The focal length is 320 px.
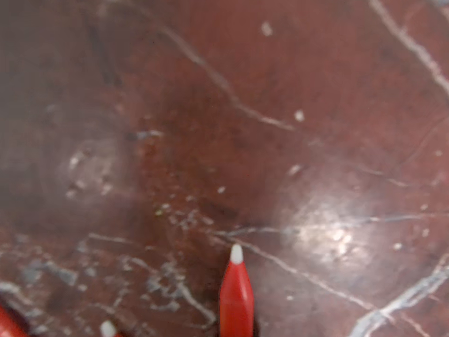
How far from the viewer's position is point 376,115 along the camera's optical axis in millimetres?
69

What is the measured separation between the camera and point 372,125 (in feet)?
0.230

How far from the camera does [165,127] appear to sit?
2.69 inches

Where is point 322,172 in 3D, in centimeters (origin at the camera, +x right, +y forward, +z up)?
(2.3, 7.4, -0.1)

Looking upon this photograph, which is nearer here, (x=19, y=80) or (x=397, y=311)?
(x=19, y=80)

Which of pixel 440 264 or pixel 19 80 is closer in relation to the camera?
pixel 19 80

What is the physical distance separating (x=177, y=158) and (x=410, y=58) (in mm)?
53

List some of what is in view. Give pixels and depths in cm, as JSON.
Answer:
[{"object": "slim red plastic stylus", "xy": [235, 297], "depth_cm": 8.3}]

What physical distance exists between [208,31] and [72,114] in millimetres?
32

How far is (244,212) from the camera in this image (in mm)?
77

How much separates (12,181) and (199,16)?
0.053 m

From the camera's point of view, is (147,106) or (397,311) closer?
(147,106)

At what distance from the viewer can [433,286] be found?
0.291 ft

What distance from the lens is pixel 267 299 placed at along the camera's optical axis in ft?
0.287

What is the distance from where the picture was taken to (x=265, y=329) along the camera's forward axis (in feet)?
0.301

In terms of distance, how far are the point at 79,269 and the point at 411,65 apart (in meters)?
0.090

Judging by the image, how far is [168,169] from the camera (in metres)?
0.072

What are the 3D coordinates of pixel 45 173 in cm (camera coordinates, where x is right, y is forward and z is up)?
(-4.0, 7.1, -0.1)
